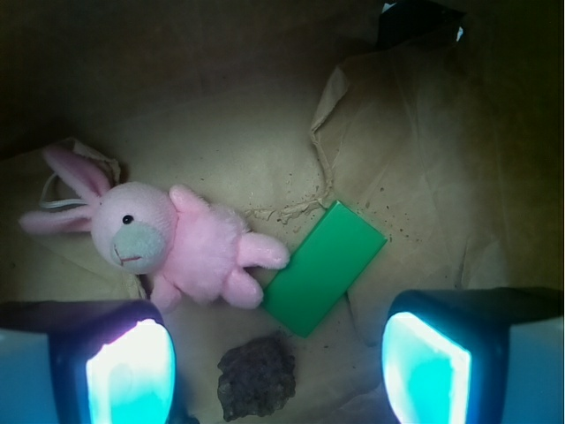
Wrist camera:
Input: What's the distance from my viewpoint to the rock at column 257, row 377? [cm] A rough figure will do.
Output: roughly 13 centimetres
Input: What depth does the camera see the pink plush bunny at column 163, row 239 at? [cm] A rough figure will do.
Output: roughly 11 centimetres
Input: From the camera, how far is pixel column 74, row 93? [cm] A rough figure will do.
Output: roughly 12 centimetres
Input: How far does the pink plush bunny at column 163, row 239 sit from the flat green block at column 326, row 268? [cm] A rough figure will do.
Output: roughly 7 centimetres
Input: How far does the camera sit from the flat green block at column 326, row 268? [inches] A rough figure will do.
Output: roughly 5 inches
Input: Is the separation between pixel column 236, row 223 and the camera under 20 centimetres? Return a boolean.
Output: true
